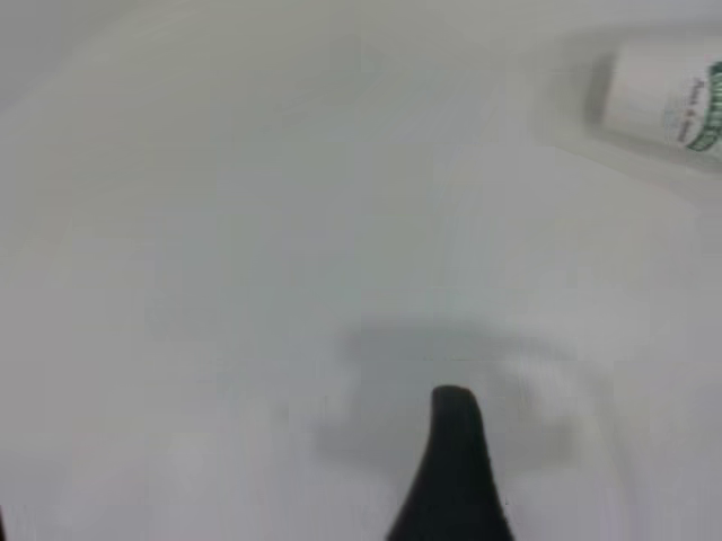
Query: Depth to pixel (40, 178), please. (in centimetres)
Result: Estimated at 56 centimetres.
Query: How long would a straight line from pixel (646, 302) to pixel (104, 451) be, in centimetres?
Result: It's about 40 centimetres.
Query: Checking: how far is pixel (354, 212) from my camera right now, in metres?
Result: Looks like 0.51 metres.
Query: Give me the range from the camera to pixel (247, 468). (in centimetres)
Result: Around 50 centimetres.
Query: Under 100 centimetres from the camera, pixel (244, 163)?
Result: yes
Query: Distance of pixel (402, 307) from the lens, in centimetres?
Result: Approximately 49 centimetres.
